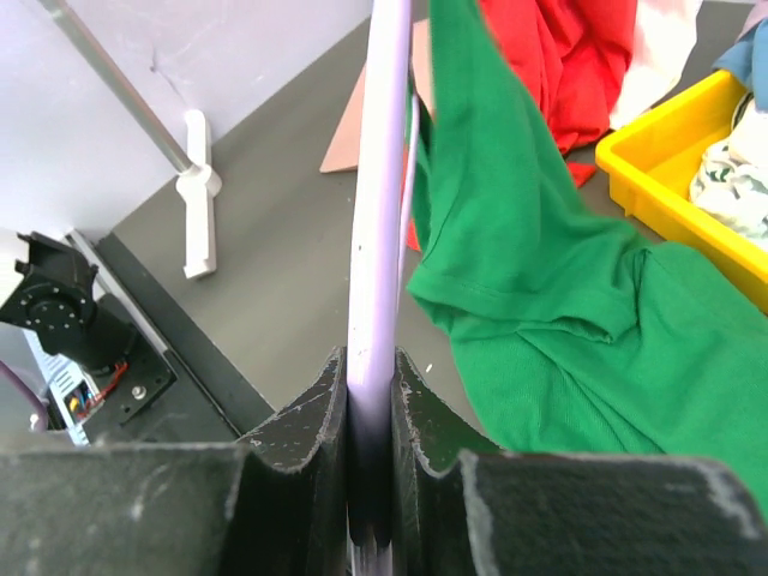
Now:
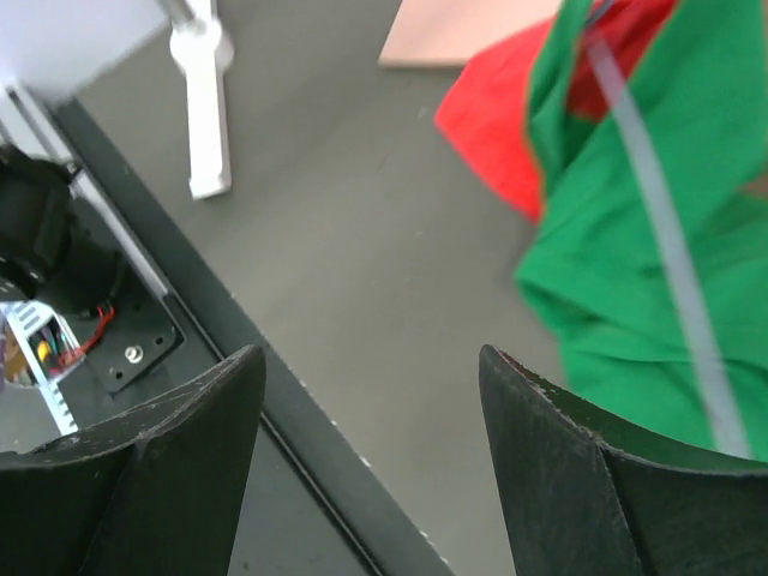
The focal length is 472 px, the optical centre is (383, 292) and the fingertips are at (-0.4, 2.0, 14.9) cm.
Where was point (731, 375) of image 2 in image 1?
[558, 332]
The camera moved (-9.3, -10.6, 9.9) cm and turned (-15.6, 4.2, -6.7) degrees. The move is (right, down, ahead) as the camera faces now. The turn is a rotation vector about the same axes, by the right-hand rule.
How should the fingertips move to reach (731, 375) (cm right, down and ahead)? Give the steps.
Same point in image 1: (558, 332)
Lens distortion: small
With the camera's turn undone = (558, 332) rotated by (15.6, -4.2, 6.7) degrees = (523, 221)
Parallax in x = 523 - 731 = -208 px
Pixels from centre = 523 - 383 = 140 px
Depth = (focal length * move right - pixels from centre * move ahead) / parallax = (472 * (-9.3) - 140 * 9.9) / (-208) = (-4389.6 - 1386) / (-208) = -5775.6 / (-208) = 27.8 cm
Right of the camera ≈ 20.8 cm
Down from the camera ≈ 5.0 cm
Offset = (right, down, depth) - fingertips = (20.8, 5.0, 27.8) - (-0.4, 2.0, 14.9) = (21.2, 3.0, 12.9) cm
Between the fingers? no
